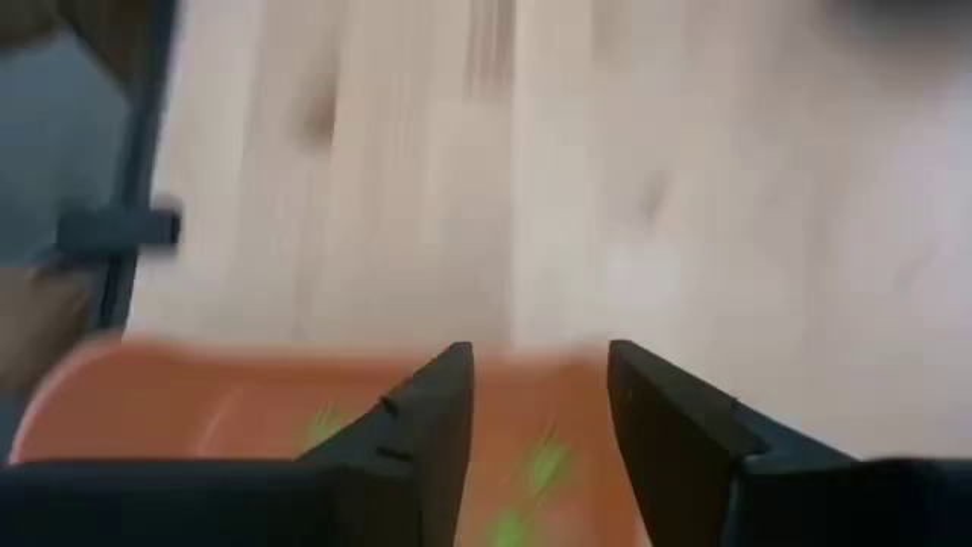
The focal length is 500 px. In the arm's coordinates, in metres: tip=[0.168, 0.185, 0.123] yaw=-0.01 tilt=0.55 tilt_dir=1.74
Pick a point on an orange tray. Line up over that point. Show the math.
Orange tray: pixel (140, 400)
Where the gripper would land: (537, 364)
Gap right in the image ≈ -0.155 m
Gap up in the image ≈ -0.016 m
Image right, in the arm's axes = (cos(yaw), sin(yaw)) = (cos(-0.01), sin(-0.01)) = (1.000, -0.010)
Image up, in the arm's axes = (-sin(yaw), cos(yaw)) = (0.010, 1.000)
Move = gap right · image right + gap up · image up = -0.155 · (1.000, -0.010) + (-0.016) · (0.010, 1.000) = (-0.155, -0.014) m
Goal = tip + move = (0.168, 0.185) + (-0.155, -0.014) = (0.013, 0.171) m
Length of the move = √((-0.155)² + (-0.014)²) = 0.156 m
Lined up to begin with (within 0.02 m)? 0.156 ≥ 0.02, so no
